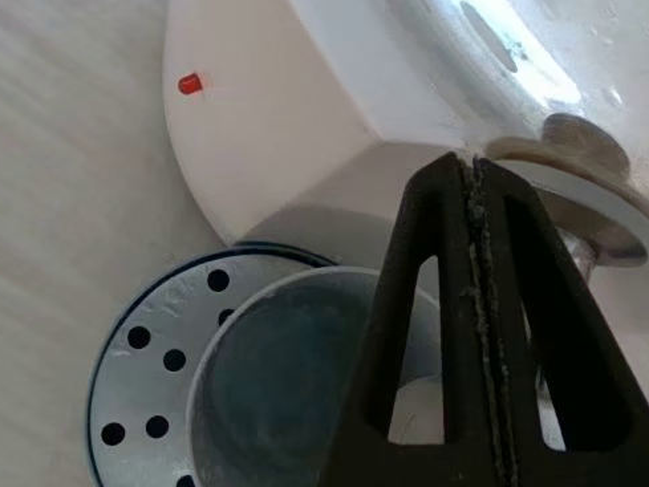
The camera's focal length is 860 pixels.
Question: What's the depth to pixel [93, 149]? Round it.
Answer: 14 inches

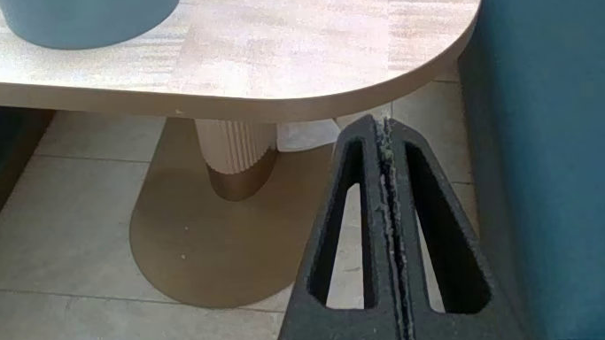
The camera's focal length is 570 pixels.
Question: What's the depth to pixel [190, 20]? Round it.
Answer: 15 inches

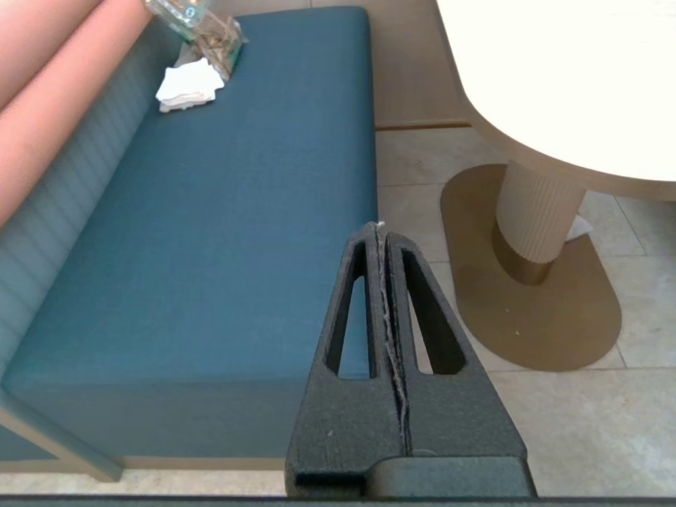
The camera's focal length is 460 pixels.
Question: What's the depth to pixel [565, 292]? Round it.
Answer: 46 inches

